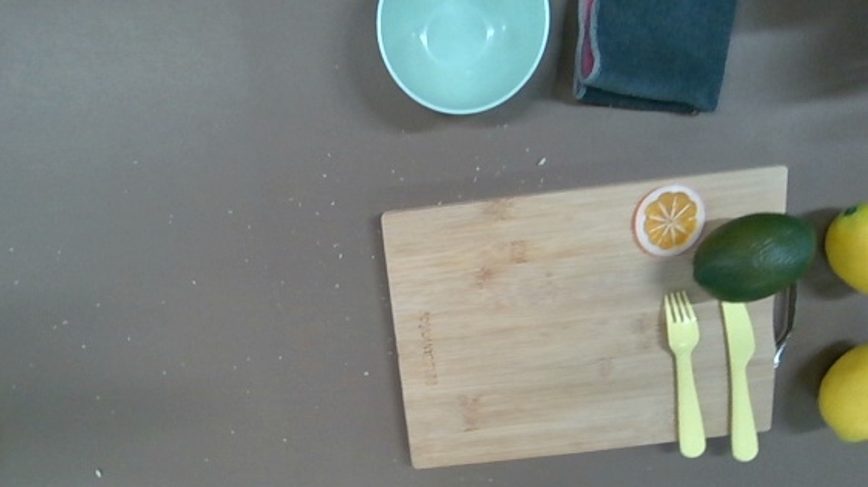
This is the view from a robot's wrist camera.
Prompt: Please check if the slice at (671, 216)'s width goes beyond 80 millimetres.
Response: No.

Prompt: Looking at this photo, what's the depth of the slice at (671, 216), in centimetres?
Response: Approx. 48.1 centimetres.

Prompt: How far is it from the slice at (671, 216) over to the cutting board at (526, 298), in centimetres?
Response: Approx. 13.2 centimetres.

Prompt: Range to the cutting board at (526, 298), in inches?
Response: Approx. 20.0 inches.

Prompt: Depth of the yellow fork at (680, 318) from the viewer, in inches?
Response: Approx. 19.7 inches.

